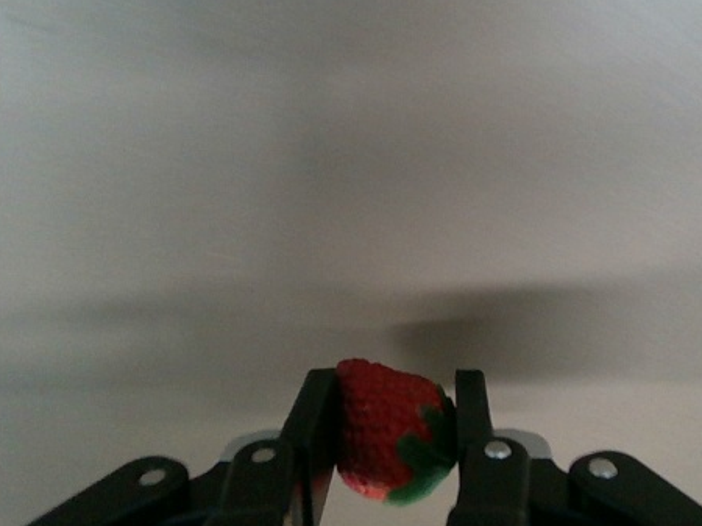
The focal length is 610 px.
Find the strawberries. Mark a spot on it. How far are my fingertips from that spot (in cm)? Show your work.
Where the fingertips would meet: at (396, 403), depth ~ 16.4 cm
Strawberries: at (382, 428), depth ~ 13.6 cm
Ahead = object depth - fingertip depth = 13.6 - 16.4 = -2.8 cm
Right of the fingertips ~ -0.1 cm
Down from the fingertips ~ -0.5 cm
Total distance = sqrt(ahead**2 + right**2 + down**2) = sqrt((-2.8)**2 + (-0.1)**2 + (-0.5)**2) = 2.8 cm
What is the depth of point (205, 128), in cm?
15.7
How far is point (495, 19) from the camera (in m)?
0.14
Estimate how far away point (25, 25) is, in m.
0.15
